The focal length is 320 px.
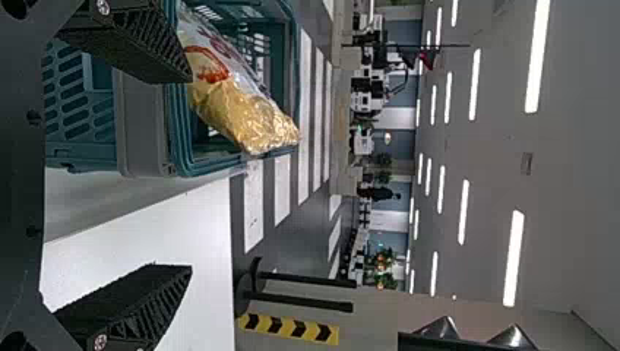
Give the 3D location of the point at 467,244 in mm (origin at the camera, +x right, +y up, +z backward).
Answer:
(2873, -1300, -5775)

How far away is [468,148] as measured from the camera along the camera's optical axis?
239.56 inches

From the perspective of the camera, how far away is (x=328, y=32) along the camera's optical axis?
18.639ft

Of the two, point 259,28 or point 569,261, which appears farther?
point 569,261

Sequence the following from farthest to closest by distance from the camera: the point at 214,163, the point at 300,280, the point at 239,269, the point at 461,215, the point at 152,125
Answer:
the point at 461,215 > the point at 300,280 > the point at 239,269 > the point at 214,163 > the point at 152,125

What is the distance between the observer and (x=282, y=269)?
12.016 ft

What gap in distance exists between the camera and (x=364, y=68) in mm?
8715

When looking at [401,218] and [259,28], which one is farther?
[401,218]

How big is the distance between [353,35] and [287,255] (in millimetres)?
4782

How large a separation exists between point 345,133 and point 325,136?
150.4cm

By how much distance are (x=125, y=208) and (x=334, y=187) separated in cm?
649.8

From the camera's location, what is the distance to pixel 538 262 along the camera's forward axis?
3.220 m

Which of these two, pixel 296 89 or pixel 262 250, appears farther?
pixel 262 250

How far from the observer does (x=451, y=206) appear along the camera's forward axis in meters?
7.217

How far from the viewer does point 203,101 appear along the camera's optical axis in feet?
0.971

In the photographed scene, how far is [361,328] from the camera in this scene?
241.4 centimetres

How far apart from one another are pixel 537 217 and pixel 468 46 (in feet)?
13.239

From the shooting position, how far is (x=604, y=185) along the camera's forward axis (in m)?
2.375

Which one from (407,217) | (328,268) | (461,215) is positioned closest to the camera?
(461,215)

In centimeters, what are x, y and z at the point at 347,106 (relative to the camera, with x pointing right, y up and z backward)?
(86.7, 159.1, -741.7)

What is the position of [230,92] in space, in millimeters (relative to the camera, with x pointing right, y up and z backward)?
(-77, 78, -305)

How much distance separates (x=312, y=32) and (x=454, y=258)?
527.3 centimetres

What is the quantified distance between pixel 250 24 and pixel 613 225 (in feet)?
9.688
